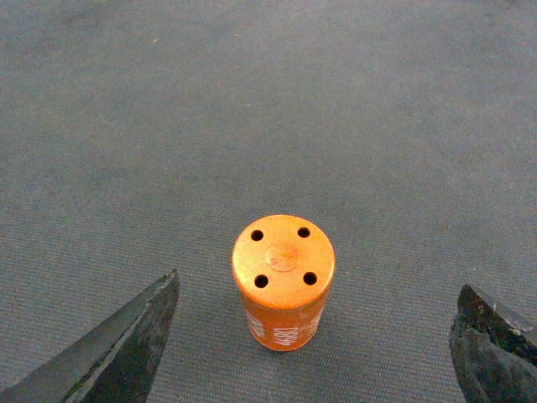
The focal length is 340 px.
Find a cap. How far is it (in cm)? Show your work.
Pixel: (284, 282)
Opposite edges: (240, 294), (334, 267)
Size in pixels = √((334 - 240)² + (294 - 267)²) = 98 px
Physical size ≈ 4.2 cm
Depth = focal length × physical size / size in pixels = 340 × 4.2 / 98 = 14.6 cm
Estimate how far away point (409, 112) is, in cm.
34.2
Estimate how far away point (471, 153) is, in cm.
30.4
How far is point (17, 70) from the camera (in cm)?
39.1
